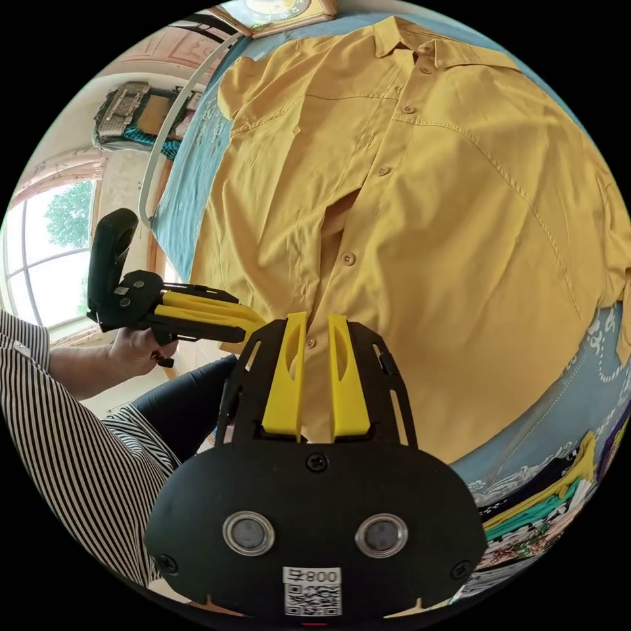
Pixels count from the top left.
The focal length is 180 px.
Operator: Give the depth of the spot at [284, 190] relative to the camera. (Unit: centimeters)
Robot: 19.3 cm
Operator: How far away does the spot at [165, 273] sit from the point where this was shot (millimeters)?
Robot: 2020 mm
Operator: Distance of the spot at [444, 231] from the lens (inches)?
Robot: 4.8 in
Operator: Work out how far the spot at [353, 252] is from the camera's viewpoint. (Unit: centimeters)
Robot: 17.1 cm
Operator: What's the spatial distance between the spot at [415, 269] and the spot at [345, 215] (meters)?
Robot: 0.085 m
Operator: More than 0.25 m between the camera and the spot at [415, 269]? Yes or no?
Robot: no
